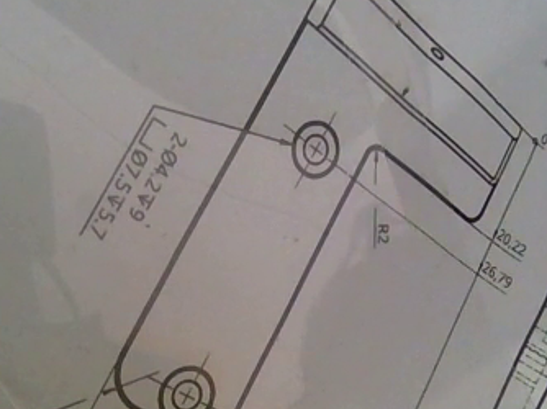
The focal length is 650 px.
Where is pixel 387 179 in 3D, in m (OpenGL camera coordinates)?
(0.018, 0.004, -0.103)

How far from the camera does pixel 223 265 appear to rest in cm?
8.9

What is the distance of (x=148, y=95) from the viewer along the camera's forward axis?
84 millimetres

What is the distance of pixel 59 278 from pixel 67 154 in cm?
1.6

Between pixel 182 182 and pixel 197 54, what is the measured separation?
0.017m

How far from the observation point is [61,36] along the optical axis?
7.9cm

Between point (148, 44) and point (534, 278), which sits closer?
point (148, 44)

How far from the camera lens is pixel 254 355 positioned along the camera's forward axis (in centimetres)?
9.2

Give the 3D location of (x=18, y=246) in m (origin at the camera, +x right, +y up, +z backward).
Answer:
(-0.031, -0.005, -0.076)

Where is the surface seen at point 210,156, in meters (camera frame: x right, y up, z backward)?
(-0.009, 0.007, -0.089)

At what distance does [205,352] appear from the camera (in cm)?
8.8

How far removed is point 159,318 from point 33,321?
16mm

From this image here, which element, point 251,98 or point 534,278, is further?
point 534,278

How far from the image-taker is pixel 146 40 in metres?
0.084

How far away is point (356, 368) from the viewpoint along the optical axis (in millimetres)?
100

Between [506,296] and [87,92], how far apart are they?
0.256 ft

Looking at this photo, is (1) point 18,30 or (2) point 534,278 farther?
(2) point 534,278

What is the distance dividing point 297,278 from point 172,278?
0.019 meters

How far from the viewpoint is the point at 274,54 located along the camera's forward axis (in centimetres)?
9.3

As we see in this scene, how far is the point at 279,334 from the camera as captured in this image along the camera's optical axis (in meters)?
0.094
